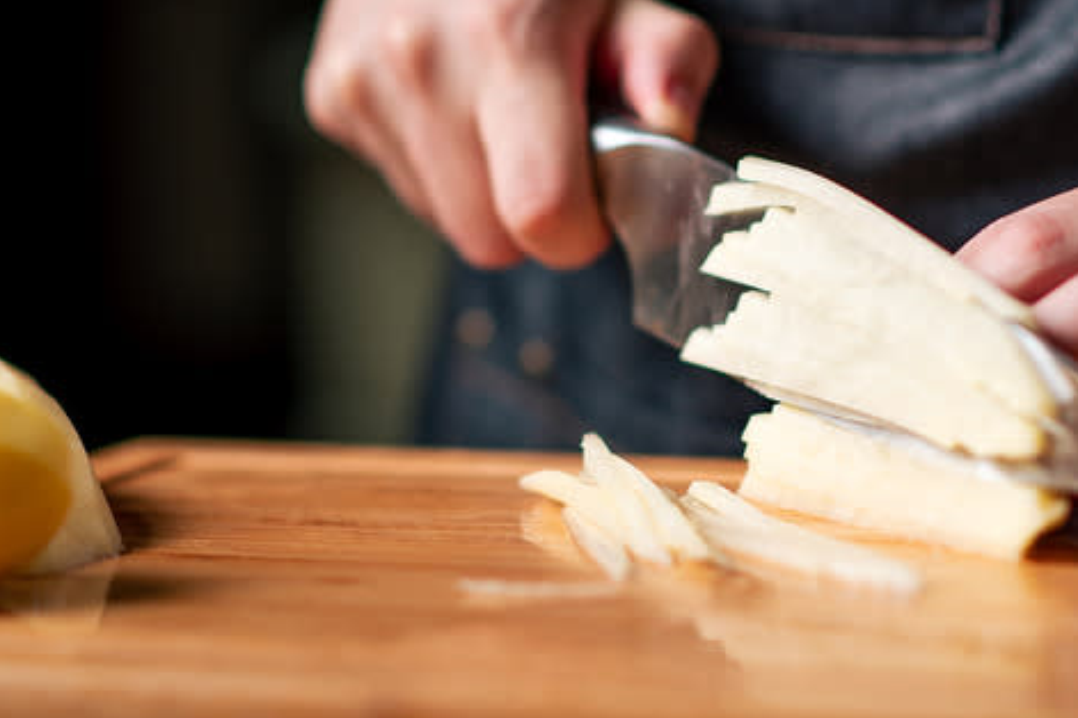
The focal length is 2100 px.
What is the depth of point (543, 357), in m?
0.85
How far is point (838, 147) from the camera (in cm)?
73.1
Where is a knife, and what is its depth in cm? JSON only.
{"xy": [696, 300], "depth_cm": 64.5}
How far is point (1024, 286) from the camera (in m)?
0.51
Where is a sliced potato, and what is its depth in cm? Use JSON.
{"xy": [891, 485], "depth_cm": 52.8}
